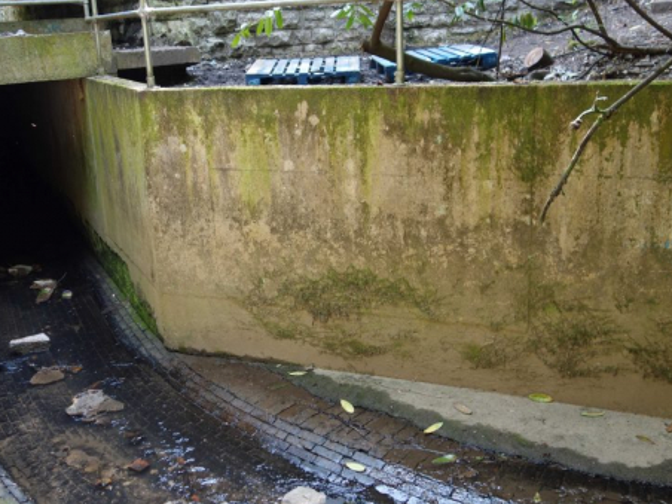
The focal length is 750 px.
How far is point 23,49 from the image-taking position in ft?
21.4

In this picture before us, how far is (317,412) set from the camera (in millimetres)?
4607

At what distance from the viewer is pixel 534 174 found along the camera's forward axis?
4.30 m

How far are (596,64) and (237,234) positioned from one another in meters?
3.29

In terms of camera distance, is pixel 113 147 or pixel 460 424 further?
pixel 113 147

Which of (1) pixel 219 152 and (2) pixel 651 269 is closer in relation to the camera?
(2) pixel 651 269

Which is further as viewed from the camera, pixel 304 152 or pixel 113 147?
pixel 113 147

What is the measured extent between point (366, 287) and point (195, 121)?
1592 millimetres

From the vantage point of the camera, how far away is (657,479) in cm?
387

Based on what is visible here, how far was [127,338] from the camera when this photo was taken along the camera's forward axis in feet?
18.9

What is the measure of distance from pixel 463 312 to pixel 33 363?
10.1 ft

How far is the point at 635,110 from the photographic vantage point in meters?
4.02

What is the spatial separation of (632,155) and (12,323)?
4.82 m

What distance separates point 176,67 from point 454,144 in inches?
165

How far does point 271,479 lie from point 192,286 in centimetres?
176

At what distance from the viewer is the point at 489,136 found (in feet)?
14.2

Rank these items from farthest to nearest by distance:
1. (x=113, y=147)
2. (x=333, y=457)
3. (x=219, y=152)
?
(x=113, y=147) → (x=219, y=152) → (x=333, y=457)

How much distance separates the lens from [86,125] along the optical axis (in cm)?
689

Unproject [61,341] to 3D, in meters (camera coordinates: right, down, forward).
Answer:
(-2.12, 0.69, 5.72)

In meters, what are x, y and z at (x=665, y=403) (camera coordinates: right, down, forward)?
(1.87, 0.86, 4.37)

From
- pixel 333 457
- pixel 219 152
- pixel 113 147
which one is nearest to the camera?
pixel 333 457

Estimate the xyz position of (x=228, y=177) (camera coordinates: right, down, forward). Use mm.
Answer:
(-727, -501, 5024)

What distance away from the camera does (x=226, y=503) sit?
3.81 m
